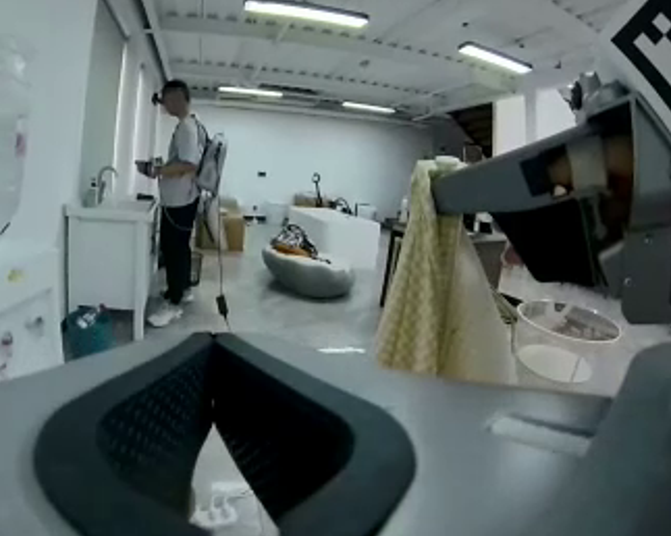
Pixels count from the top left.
**Question:** Between the spot at (44, 75) and the spot at (258, 148), what's closest to the camera? Reply in plain English.
**Answer:** Comparing the spot at (44, 75) with the spot at (258, 148), the nearer to the camera is the spot at (44, 75).

**Question:** Between the spot at (13, 115) and the spot at (266, 96), what's closest to the camera? Reply in plain English.
**Answer:** Comparing the spot at (13, 115) with the spot at (266, 96), the nearer to the camera is the spot at (13, 115).

**Question:** please estimate depth for the spot at (302, 90)
No need to be exact. Reply in plain English.
**Answer:** Along the camera's viewing axis, the spot at (302, 90) is 4.4 m out.

**Question:** Checking: how far is the spot at (350, 67) from the spot at (302, 90)? No need to be exact. Reply in plain English.
**Answer:** The estimated distance from the spot at (302, 90) to the spot at (350, 67) is 0.8 m.

**Question:** What's the camera's distance to the spot at (350, 67)? No need to be exact. Reply in plain English.
**Answer:** Looking through the camera, the spot at (350, 67) is about 4.2 m away.

**Question:** Check: the spot at (231, 163) nearer than 6.9 m to camera? Write 1 for yes and 0 for no.
**Answer:** 1

**Question:** Estimate the distance that separates the spot at (231, 163) and the spot at (258, 148). No need to be exact. Reply in plain English.
**Answer:** The actual distance between the spot at (231, 163) and the spot at (258, 148) is close to 0.5 m.

